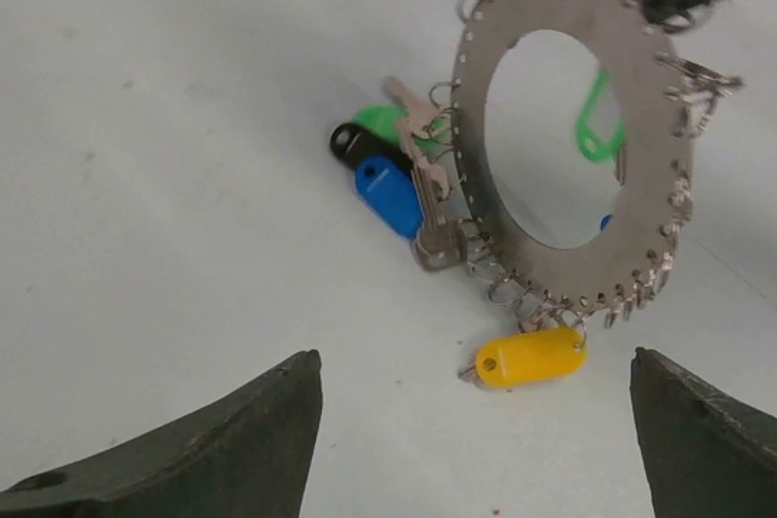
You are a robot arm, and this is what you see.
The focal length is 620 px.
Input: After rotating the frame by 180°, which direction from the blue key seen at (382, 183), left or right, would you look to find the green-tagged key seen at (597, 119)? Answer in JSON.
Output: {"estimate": "left"}
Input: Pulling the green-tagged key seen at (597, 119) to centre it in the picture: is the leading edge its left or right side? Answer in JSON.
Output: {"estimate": "left"}
